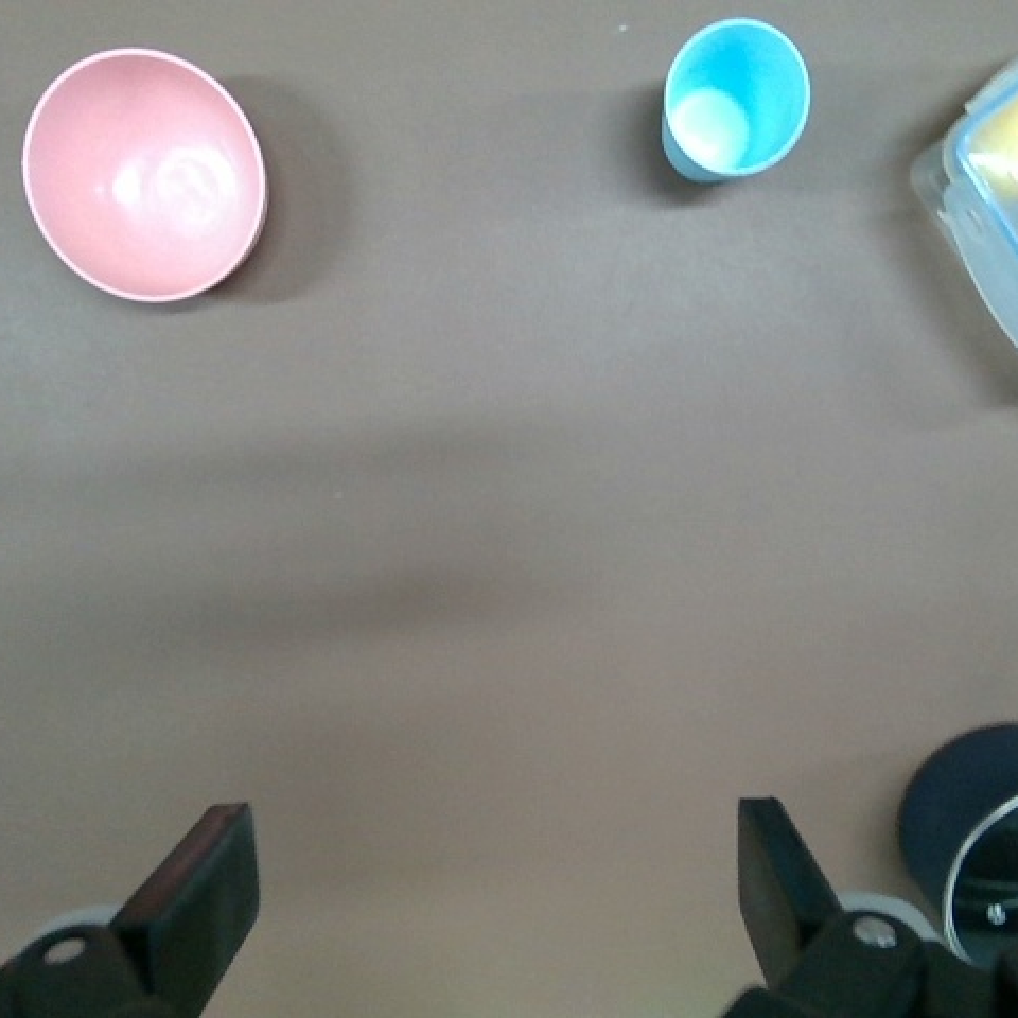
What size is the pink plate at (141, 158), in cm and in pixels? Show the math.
Real size ≈ 13.7 cm
Edges: (61, 258), (226, 93)
Size in pixels = √((226 − 61)² + (258 − 93)²) = 233 px
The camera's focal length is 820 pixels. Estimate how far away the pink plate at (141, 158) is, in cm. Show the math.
Depth = focal length × real size ÷ size in pixels = 820 × 13.7 ÷ 233 = 48.2 cm
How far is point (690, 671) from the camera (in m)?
0.576
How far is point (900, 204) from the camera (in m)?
0.513
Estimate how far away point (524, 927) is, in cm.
61.8
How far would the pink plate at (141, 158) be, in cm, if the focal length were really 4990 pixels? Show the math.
Depth = focal length × real size ÷ size in pixels = 4990 × 13.7 ÷ 233 = 293.4 cm
